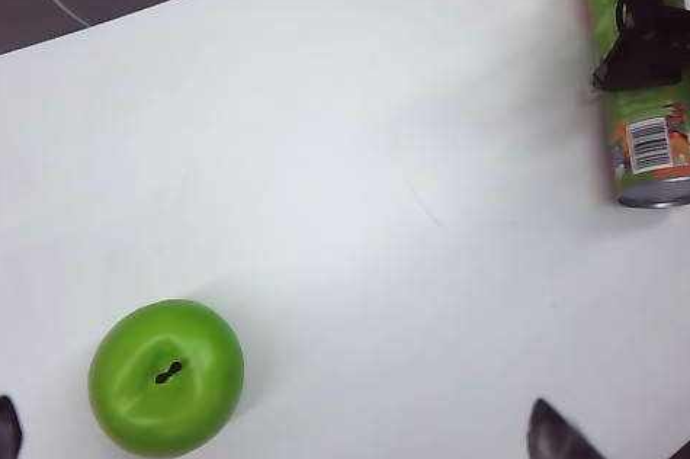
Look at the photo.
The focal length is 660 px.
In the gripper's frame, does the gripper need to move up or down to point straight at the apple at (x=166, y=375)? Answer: down
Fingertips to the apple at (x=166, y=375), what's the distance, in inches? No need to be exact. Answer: 10 inches
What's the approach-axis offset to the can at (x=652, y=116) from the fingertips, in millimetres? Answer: 326 millimetres
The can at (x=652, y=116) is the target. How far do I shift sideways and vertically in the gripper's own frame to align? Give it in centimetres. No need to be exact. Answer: right 21 centimetres / down 10 centimetres
